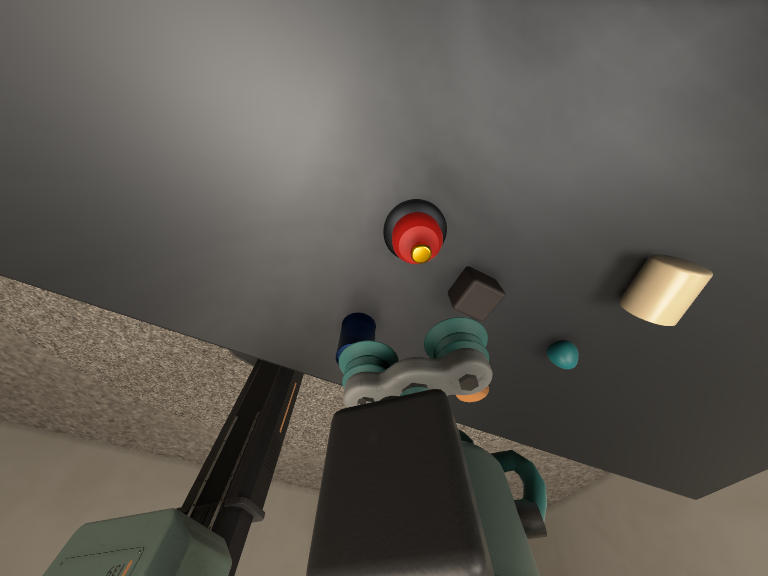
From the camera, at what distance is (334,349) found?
53.4cm

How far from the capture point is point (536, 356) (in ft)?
1.792

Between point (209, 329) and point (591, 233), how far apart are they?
650 mm

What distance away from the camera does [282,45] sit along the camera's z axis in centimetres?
30.3

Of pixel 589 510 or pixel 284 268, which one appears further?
pixel 589 510

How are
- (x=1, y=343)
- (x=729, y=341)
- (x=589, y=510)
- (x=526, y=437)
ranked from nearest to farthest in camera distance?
(x=729, y=341) < (x=526, y=437) < (x=1, y=343) < (x=589, y=510)

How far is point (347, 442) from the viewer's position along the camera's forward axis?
0.219 ft

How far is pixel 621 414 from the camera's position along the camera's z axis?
64.3 cm

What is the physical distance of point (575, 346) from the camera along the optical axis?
1.643ft

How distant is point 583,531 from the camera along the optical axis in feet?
8.116

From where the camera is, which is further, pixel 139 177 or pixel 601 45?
pixel 139 177

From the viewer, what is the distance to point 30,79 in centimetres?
31.7

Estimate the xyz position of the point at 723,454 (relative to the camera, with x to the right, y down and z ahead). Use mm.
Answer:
(890, 436, 734)

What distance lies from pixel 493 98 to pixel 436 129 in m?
0.071

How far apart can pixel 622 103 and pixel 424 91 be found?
0.775 ft

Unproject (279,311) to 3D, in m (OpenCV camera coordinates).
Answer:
(-0.182, 0.041, 0.487)

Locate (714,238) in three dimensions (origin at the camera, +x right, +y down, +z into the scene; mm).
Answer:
(497, -74, 421)

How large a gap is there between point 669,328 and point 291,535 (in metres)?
2.913

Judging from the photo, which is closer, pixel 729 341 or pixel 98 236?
pixel 98 236

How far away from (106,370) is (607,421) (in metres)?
2.552

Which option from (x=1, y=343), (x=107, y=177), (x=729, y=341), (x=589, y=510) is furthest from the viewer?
(x=589, y=510)

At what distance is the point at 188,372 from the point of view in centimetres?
178.9

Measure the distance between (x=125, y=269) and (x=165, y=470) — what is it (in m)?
2.678
